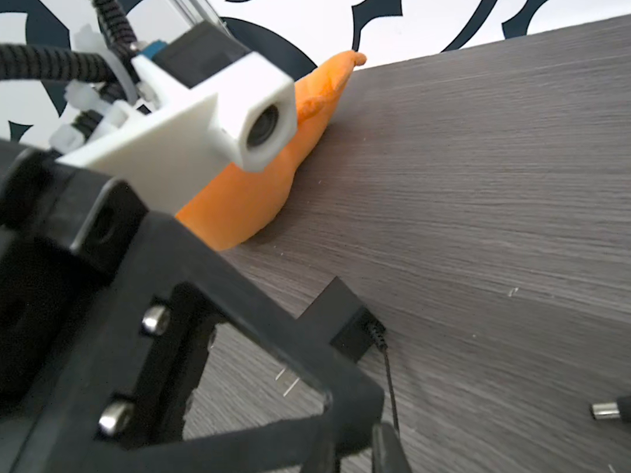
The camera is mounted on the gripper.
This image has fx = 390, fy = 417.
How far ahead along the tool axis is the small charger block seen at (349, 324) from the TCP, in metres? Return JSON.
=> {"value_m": 0.101}
